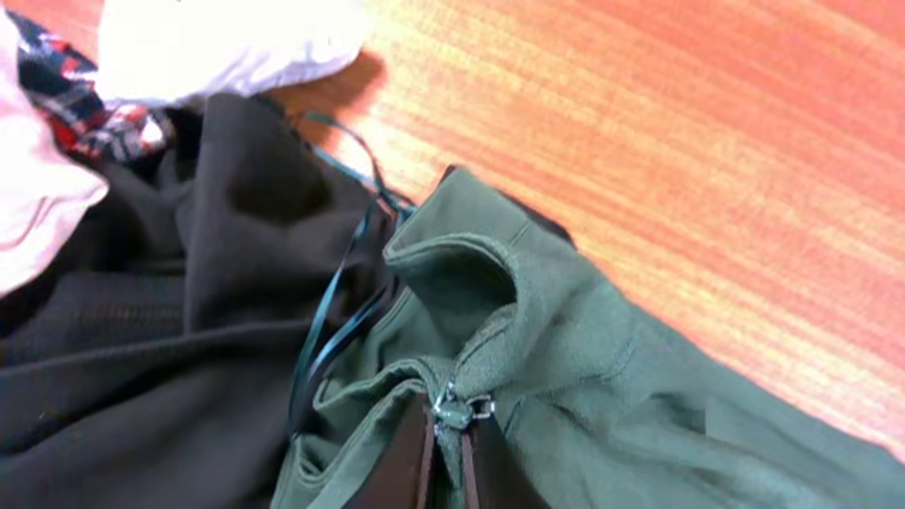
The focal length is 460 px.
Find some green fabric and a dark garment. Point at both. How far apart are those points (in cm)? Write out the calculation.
Green fabric: at (642, 429), depth ≈ 21.1 cm
Dark garment: at (133, 291), depth ≈ 16.6 cm
Difference in the image plane ≈ 21.5 cm
Depth difference = 21.1 − 16.6 = 4.5 cm
Straight-line distance = √(difference in the image plane² + depth difference²) = √(21.5² + 4.5²) = 22.0 cm
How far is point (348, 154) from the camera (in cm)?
25.9
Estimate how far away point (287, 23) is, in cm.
21.3
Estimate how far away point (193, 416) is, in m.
0.146
